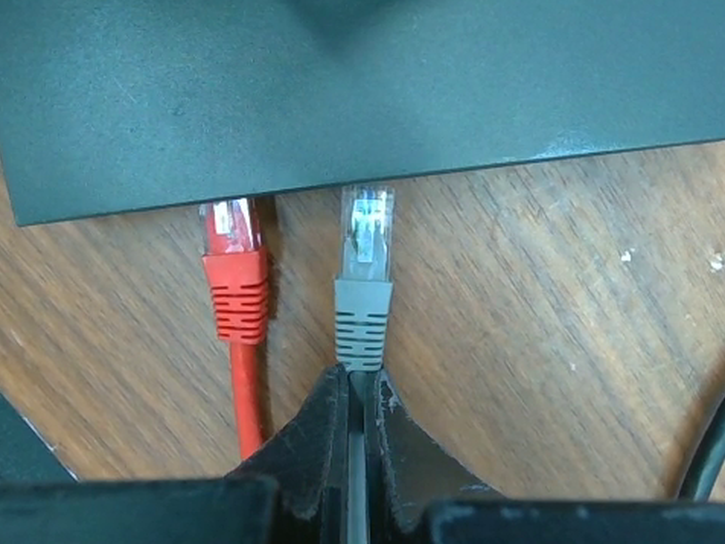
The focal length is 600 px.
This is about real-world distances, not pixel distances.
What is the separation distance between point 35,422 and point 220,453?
51 mm

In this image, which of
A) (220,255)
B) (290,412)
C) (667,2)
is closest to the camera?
(667,2)

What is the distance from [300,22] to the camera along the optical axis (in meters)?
0.116

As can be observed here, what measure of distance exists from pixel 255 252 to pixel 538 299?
7.1 cm

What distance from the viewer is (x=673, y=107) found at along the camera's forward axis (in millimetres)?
116

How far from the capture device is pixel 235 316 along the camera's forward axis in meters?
0.139

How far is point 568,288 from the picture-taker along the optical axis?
149 millimetres

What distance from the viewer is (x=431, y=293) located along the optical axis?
15.1cm

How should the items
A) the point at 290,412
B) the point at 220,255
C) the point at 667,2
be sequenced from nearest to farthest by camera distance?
the point at 667,2 < the point at 220,255 < the point at 290,412

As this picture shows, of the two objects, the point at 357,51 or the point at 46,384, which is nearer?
the point at 357,51

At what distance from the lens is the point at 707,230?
145mm

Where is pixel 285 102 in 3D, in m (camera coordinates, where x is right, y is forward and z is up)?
(-0.015, 0.118, 0.033)

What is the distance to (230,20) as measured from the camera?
0.383 feet

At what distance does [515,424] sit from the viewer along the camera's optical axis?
155 millimetres

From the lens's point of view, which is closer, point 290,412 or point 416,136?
point 416,136

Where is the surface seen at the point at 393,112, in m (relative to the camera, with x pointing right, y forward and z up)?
(0.006, 0.118, 0.031)

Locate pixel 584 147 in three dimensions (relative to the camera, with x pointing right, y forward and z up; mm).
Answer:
(43, 118, 24)

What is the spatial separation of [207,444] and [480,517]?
0.140 meters

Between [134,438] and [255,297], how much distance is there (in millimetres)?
59

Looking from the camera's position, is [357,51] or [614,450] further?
[614,450]

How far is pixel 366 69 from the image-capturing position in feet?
0.384

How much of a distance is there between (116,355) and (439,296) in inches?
3.39

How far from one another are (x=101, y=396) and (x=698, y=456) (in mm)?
158
